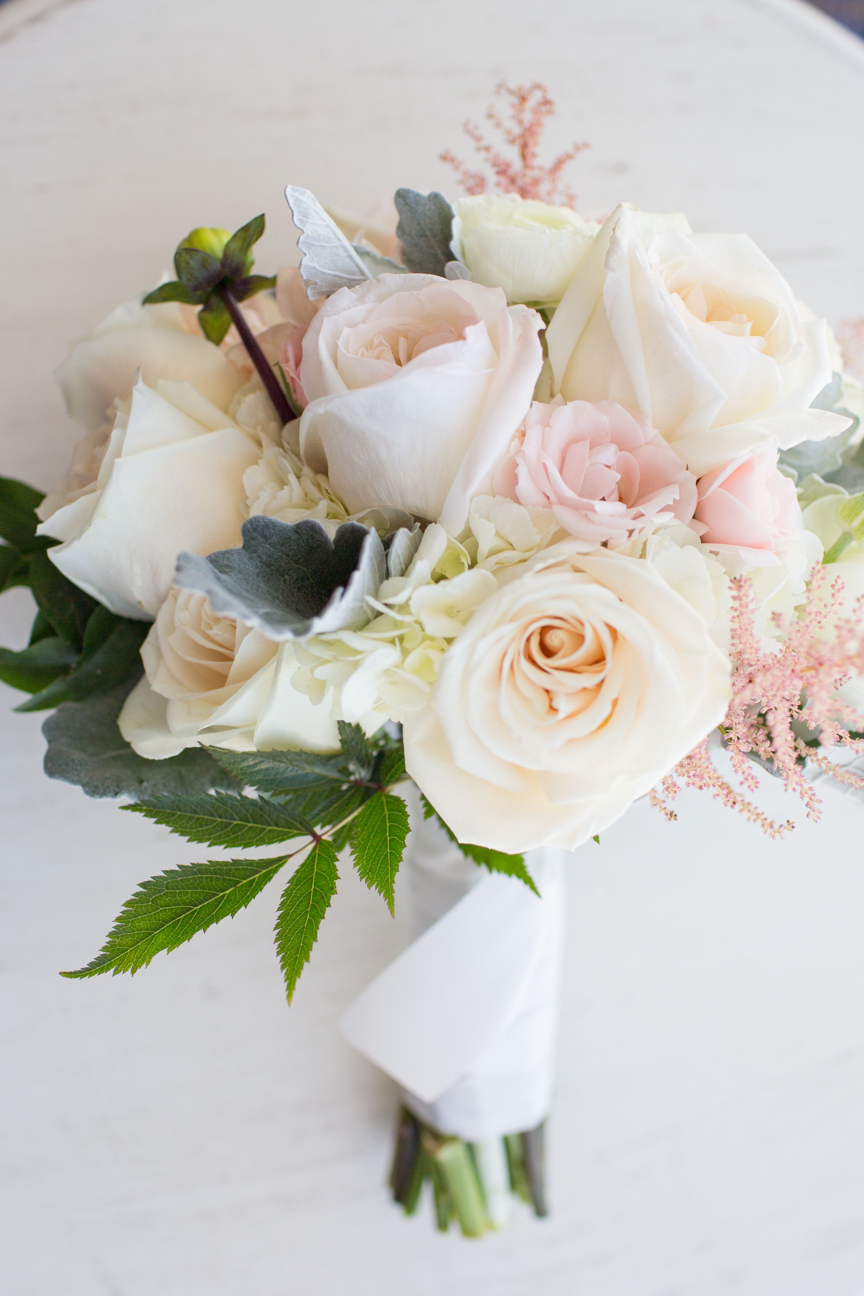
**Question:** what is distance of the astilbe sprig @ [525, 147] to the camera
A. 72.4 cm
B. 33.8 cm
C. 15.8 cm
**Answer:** B. 33.8 cm

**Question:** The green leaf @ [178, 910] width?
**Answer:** 2.1 cm

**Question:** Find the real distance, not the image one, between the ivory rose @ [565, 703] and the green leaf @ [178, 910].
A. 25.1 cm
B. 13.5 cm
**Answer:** B. 13.5 cm

